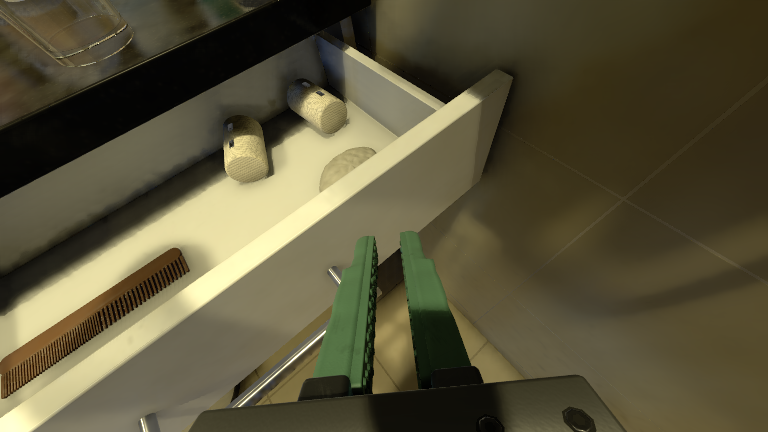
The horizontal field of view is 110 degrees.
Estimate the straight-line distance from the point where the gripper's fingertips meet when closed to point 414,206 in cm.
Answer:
9.8

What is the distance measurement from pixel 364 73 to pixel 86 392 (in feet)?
1.110

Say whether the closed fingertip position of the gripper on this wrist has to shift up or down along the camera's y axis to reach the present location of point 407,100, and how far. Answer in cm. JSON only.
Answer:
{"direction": "up", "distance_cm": 13.9}

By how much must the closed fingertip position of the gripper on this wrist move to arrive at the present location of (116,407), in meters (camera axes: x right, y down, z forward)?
(-0.162, 0.095, -0.007)

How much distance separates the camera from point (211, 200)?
328 millimetres

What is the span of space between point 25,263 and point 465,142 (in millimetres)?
505

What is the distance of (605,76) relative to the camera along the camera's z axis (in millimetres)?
180

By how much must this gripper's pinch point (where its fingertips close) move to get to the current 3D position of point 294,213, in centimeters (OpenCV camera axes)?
(-6.1, -2.0, 0.9)

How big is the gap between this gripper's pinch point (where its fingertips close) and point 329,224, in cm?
4.5

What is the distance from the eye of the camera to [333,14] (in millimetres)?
279

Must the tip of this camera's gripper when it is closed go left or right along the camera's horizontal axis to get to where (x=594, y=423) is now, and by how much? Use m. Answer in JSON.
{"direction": "right", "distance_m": 0.033}

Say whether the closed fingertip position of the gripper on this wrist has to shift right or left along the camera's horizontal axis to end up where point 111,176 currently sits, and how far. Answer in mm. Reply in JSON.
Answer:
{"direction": "left", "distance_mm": 317}

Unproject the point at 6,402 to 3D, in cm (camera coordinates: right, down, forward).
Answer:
(-33.3, 16.5, 23.8)

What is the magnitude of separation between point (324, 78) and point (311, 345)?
0.369 m

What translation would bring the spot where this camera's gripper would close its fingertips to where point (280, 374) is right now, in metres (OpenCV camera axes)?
(-0.075, 0.092, 0.022)

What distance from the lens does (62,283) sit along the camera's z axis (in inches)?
11.51

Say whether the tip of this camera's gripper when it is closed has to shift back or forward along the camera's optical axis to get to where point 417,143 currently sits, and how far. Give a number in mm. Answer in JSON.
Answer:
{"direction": "forward", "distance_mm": 28}

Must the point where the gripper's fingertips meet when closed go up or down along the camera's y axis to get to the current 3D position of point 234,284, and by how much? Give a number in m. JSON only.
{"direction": "down", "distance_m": 0.022}

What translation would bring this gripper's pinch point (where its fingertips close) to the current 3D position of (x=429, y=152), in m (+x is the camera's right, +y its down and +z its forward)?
(0.032, -0.068, 0.042)

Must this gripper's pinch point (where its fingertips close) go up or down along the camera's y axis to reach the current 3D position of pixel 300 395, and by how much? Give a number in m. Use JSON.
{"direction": "down", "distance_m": 0.026}
